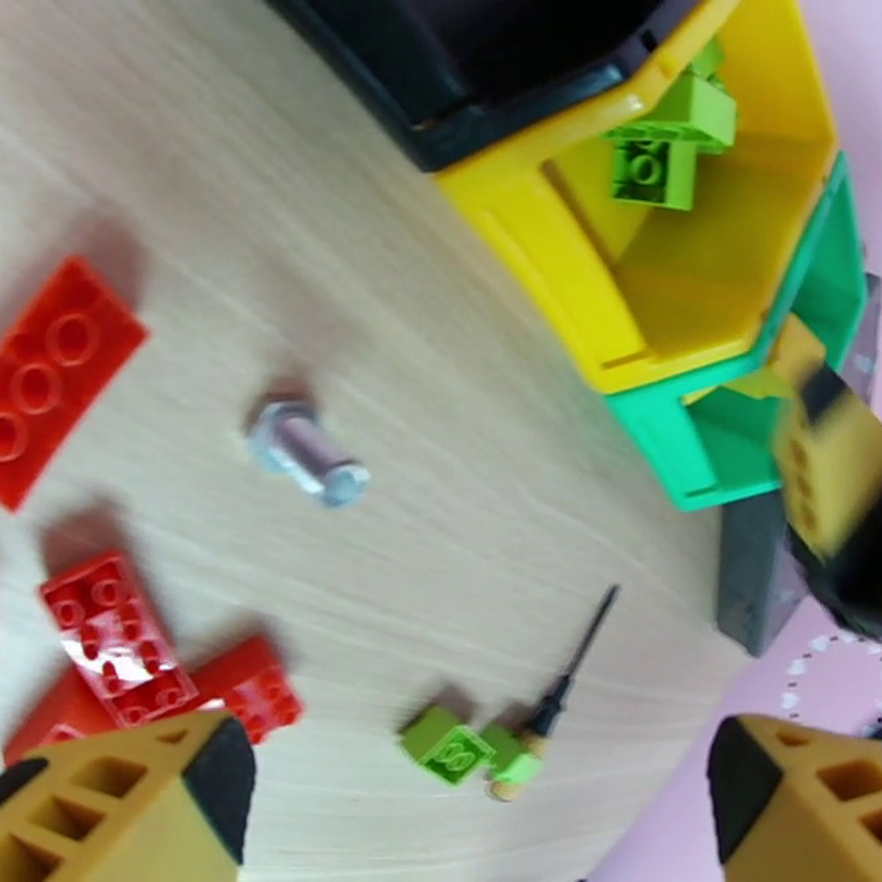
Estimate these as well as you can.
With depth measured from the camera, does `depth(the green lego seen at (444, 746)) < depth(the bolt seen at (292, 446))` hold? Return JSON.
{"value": "no"}

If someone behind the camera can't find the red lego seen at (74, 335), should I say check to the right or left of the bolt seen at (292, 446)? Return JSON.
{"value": "left"}

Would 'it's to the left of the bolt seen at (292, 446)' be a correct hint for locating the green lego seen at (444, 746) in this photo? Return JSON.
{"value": "no"}

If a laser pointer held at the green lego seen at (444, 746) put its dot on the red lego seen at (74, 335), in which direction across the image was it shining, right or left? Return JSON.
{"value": "left"}

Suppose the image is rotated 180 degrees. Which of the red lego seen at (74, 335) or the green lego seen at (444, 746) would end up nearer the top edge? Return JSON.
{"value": "the green lego"}

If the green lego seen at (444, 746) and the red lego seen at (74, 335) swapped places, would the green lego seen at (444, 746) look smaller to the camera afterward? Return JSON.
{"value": "no"}

